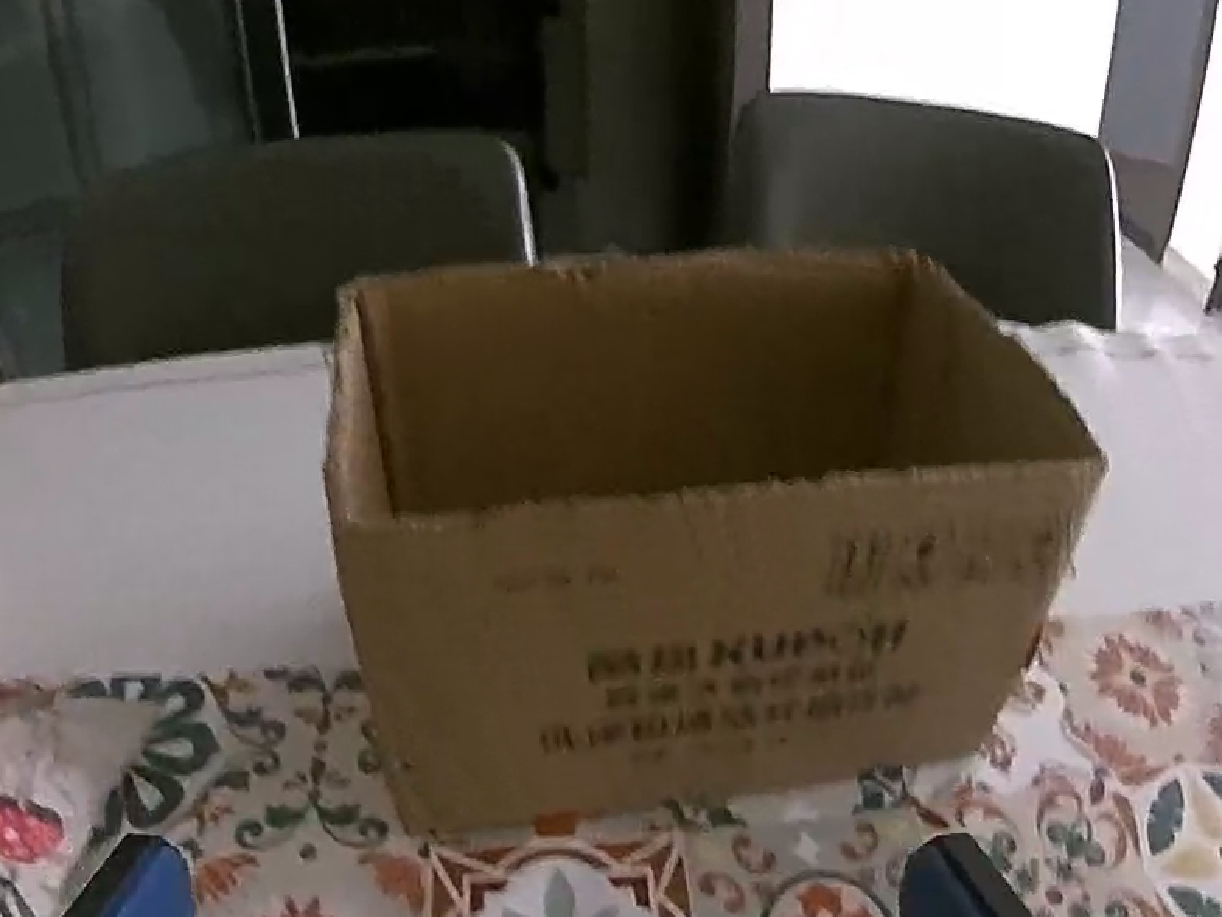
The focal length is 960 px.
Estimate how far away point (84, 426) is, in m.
0.574
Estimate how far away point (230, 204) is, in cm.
63.8
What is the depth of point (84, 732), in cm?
33.9
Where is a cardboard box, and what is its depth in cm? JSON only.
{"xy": [725, 519], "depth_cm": 25.5}
